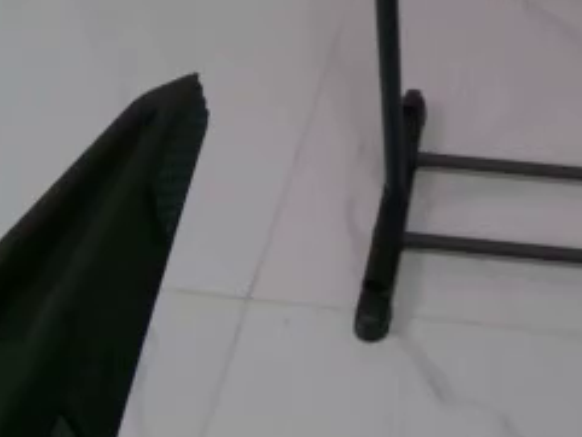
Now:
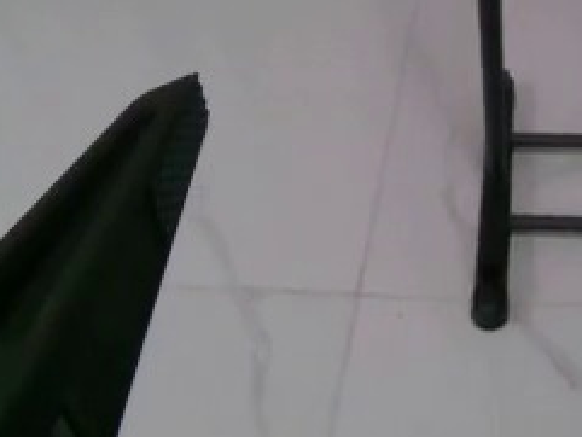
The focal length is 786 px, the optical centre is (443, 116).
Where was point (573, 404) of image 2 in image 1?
[439, 417]
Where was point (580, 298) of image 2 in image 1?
[461, 316]
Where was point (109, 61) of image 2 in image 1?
[33, 50]
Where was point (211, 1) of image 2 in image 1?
out of view
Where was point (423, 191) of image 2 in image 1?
[325, 202]
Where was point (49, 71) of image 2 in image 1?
out of view
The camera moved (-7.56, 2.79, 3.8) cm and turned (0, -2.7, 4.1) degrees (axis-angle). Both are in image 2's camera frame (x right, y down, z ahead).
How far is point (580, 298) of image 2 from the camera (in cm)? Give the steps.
Same point in image 1: (461, 316)
Lens distortion: small
Without the rotation = (461, 316) rotated by (0, 2.7, -4.1) degrees = (512, 313)
Parallax in x = 512 - 580 = -68 px
Pixels from centre = 512 - 443 = 69 px
Depth = (focal length * move right - pixels from centre * move ahead) / parallax = (786 * (-7.56) - 69 * 3.8) / (-68) = (-5942.16 - 262.2) / (-68) = -6204.36 / (-68) = 91.2 cm
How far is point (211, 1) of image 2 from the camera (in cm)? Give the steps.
Same point in image 1: out of view, so can't triangulate
Estimated depth: about 135.2 cm
